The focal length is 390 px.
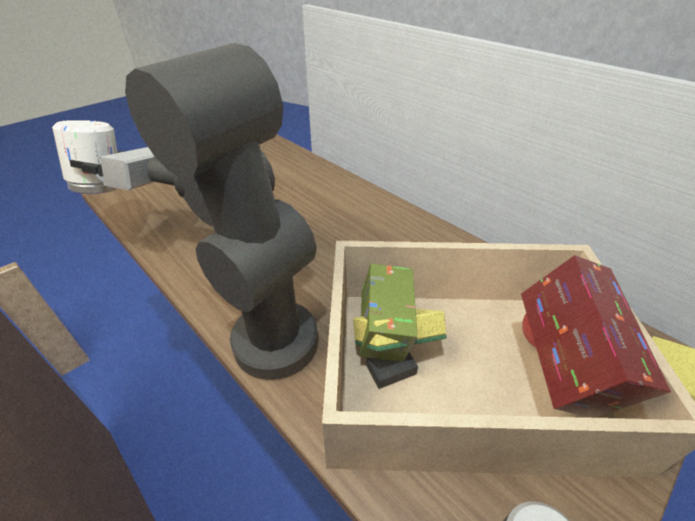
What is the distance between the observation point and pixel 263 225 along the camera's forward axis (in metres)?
0.441

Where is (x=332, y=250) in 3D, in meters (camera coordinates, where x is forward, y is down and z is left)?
(0.794, -0.020, 0.031)

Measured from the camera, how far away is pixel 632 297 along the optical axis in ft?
2.770

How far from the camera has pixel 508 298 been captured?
68.6 centimetres

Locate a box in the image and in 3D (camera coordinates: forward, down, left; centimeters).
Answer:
(590, 341), at (44.1, 9.2, -27.4)

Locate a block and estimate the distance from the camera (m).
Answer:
(391,370), 0.558 m

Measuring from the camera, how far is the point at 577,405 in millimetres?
446

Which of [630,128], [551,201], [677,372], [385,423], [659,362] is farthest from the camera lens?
[551,201]

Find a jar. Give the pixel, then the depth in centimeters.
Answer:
(84, 149), 63.2 centimeters

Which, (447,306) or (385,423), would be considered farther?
(447,306)

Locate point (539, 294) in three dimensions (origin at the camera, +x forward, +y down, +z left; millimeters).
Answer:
(532, 47, -261)

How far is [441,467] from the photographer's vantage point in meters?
0.472

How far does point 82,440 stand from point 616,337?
1.142m

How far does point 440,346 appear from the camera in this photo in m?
0.616

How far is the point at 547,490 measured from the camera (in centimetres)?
46.6

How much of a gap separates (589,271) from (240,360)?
48.1 cm

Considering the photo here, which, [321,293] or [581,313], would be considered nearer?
[581,313]

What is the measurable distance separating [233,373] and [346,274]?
0.771 ft

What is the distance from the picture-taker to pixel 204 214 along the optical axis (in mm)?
610

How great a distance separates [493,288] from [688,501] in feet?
4.134
